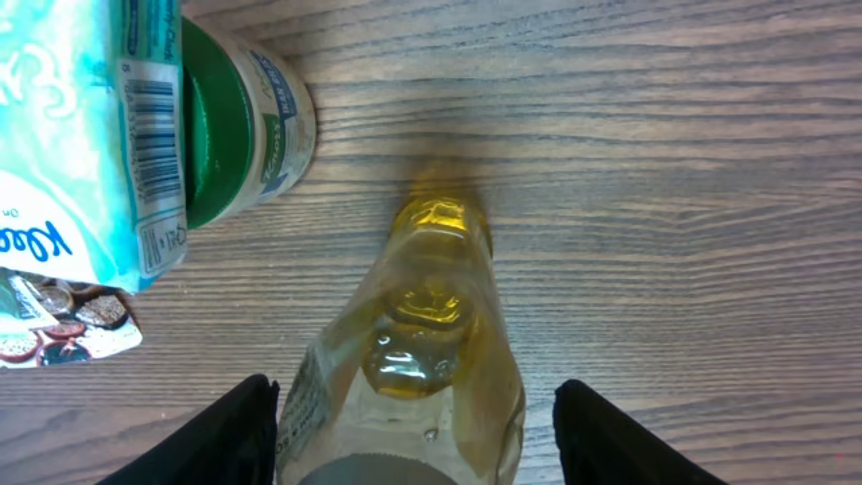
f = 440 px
Operator: In a depth map coloured red for near and blue for far, would the teal packet near x=90, y=68 be redder than the green-lidded jar? Format: JSON
Robot: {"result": "yes"}
Operator: Turn this picture through a half turn: is the green-lidded jar then on the left or right of it? Format: JSON
Robot: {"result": "right"}
